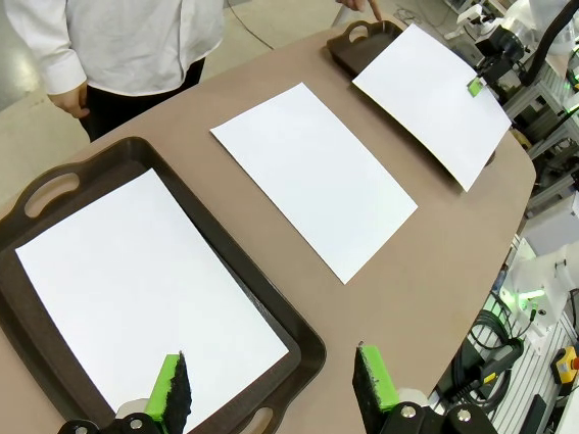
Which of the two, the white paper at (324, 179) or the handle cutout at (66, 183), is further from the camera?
That would be the white paper.

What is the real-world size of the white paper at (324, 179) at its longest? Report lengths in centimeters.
Roughly 29.4 cm at its longest.

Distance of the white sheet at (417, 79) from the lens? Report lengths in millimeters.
Roughly 603 mm from the viewpoint.

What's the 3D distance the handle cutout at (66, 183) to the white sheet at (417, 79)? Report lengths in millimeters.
Somewhere around 627 mm.

